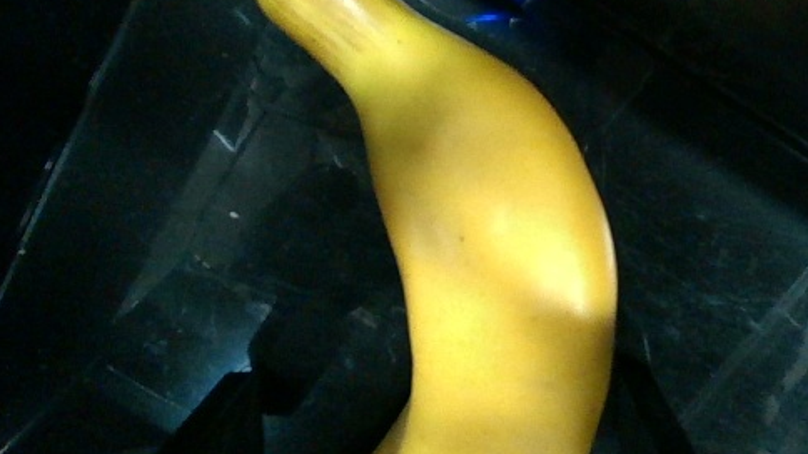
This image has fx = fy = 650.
Input: Which direction along each gripper axis, and how far, to get the fingertips on the banana at [478, 237]? [centimetres]
Output: right 1.0; up 5.2; back 5.7
